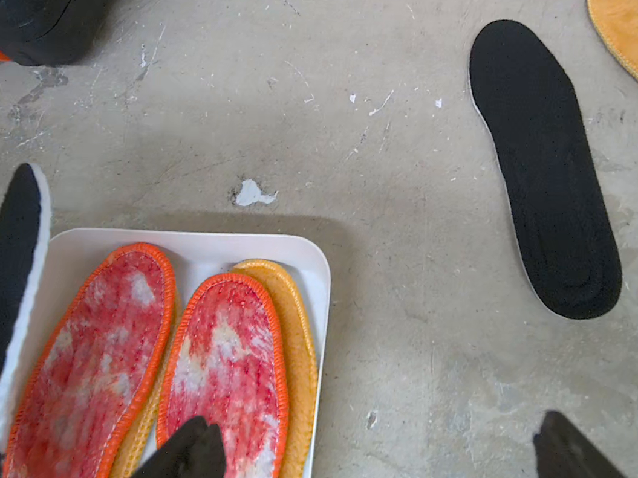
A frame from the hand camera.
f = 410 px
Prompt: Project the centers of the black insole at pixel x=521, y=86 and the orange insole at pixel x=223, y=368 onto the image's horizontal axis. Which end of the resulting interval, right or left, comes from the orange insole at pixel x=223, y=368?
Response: left

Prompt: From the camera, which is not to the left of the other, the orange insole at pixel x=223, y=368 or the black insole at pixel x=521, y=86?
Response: the black insole

